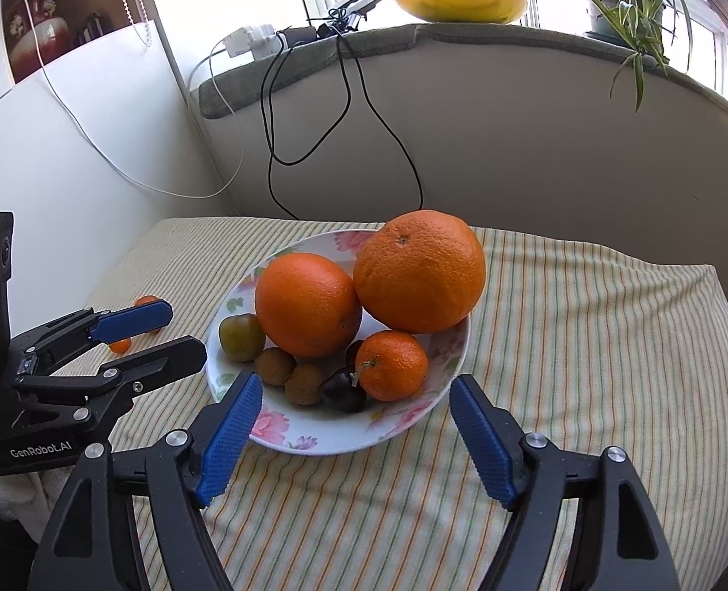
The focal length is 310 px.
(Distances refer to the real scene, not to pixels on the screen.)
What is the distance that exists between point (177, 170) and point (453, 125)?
19.33 inches

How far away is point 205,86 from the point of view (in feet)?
1.341

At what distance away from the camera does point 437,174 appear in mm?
423

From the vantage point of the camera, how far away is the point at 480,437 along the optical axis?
77 mm

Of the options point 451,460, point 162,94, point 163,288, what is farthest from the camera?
point 162,94

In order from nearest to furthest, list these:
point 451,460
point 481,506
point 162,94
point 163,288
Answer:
point 481,506 < point 451,460 < point 163,288 < point 162,94

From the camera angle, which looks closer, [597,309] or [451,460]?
[451,460]

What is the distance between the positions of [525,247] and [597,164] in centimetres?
23.5

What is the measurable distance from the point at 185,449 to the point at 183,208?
0.579 m

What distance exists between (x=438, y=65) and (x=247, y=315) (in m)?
0.360

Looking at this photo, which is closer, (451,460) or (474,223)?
(451,460)

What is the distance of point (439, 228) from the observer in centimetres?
14.6

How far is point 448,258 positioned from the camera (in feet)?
0.456

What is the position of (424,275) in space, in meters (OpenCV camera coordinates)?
(0.028, -0.009, 0.140)

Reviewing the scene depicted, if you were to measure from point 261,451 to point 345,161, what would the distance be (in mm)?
424

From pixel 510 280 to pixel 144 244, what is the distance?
1.668ft

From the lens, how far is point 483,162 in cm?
38.0

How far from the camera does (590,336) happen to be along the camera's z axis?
0.173 m

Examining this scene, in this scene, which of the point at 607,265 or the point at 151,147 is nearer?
the point at 607,265

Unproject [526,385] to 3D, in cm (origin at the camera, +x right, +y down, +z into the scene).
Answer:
(10.0, 5.4, 16.5)

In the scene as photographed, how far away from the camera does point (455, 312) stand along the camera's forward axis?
14.5 centimetres

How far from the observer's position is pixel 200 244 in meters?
0.353

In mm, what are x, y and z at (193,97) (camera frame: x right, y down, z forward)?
(-321, -380, 433)
